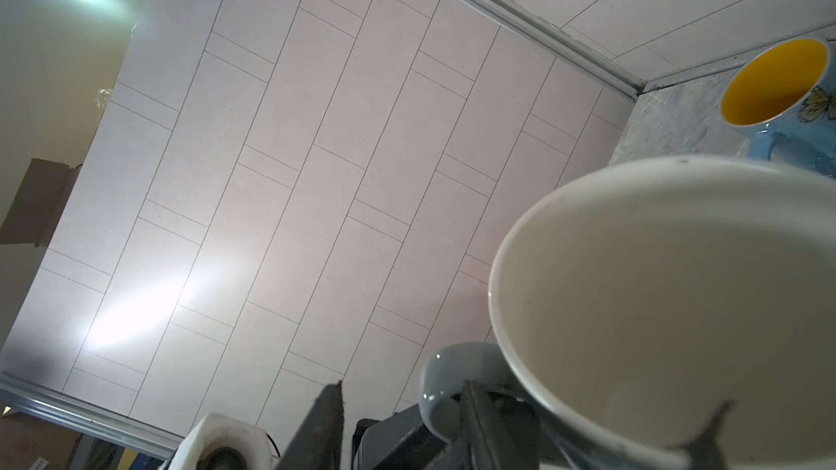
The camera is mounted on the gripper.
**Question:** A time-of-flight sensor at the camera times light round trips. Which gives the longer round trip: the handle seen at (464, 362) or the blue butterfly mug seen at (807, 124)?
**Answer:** the blue butterfly mug

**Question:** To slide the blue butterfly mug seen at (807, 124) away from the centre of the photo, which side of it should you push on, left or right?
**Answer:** left

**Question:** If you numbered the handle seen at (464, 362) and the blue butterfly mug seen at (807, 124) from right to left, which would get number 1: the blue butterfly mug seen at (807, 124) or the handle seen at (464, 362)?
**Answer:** the blue butterfly mug

